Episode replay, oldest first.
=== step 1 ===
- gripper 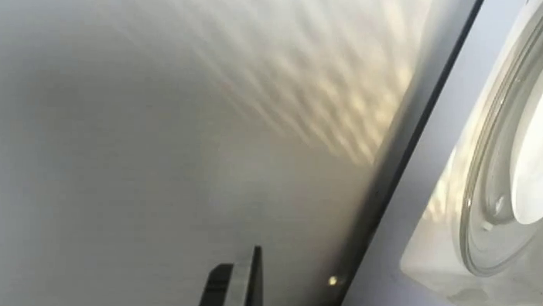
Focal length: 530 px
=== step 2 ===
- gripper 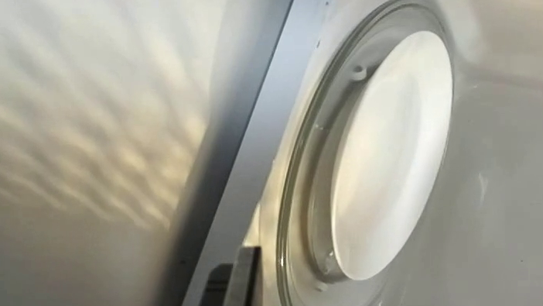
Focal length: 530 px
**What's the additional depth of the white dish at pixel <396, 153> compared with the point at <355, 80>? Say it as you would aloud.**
nine centimetres

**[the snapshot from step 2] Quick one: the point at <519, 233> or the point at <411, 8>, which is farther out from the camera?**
the point at <519, 233>

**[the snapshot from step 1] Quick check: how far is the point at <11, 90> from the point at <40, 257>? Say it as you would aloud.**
seven centimetres

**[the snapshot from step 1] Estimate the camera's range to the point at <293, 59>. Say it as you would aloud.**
twenty-eight centimetres

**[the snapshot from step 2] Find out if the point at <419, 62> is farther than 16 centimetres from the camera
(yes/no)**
yes

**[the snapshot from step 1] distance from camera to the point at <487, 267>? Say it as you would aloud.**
forty-four centimetres

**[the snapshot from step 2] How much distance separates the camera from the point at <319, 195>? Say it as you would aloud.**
thirty-four centimetres

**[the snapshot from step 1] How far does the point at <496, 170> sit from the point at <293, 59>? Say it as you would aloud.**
nineteen centimetres

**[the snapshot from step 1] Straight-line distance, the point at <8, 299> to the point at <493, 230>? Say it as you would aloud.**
thirty-five centimetres

